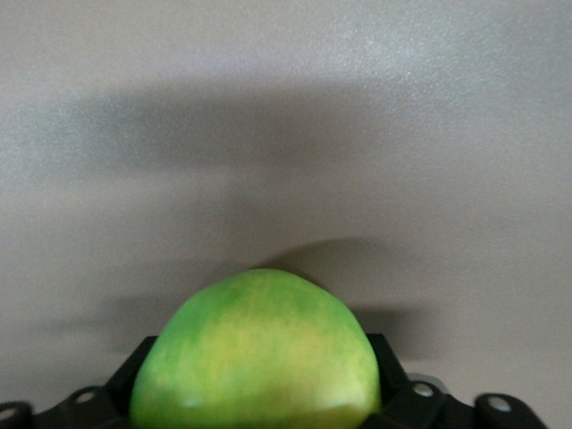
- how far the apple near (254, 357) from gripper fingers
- Close to 7.1 centimeters.
